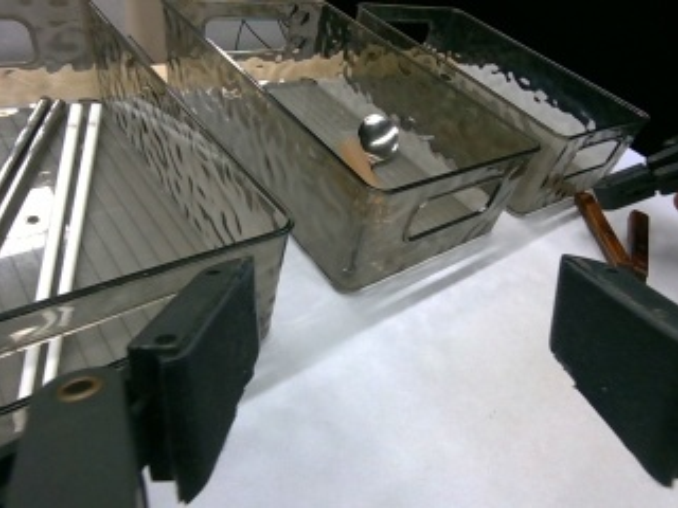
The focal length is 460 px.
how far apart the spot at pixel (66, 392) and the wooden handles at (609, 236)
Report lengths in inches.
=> 15 inches
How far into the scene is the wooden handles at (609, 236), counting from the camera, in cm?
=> 36 centimeters
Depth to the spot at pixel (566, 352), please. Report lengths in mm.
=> 93 millimeters
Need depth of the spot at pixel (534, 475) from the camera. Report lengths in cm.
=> 21 centimeters
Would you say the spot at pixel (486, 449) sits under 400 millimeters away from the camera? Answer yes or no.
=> yes
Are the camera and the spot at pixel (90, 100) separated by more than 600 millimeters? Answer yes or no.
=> no
